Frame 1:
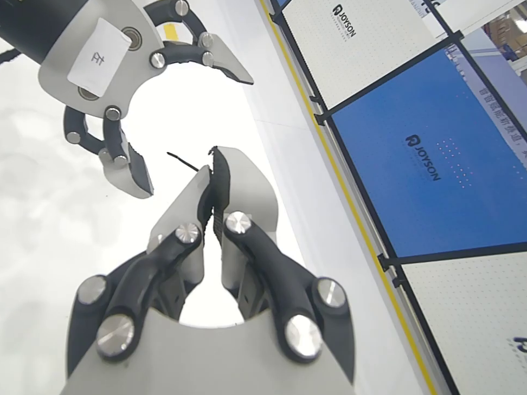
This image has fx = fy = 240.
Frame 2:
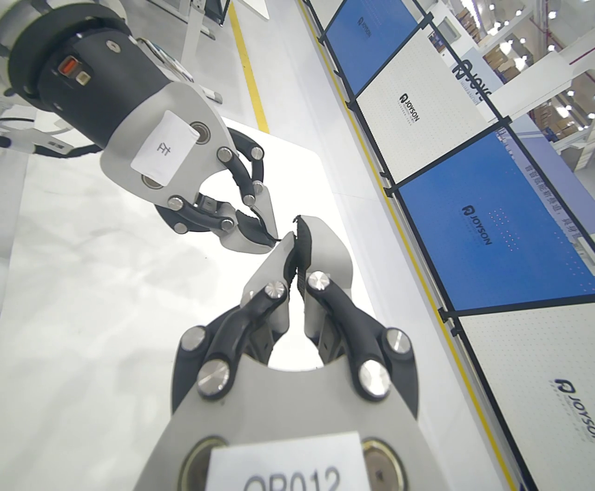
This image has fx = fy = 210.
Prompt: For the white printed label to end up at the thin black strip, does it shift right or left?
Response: right

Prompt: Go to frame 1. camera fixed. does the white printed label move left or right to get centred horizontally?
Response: right

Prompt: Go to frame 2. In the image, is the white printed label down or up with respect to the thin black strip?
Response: up

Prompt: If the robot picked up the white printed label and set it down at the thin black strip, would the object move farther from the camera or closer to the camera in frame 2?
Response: farther

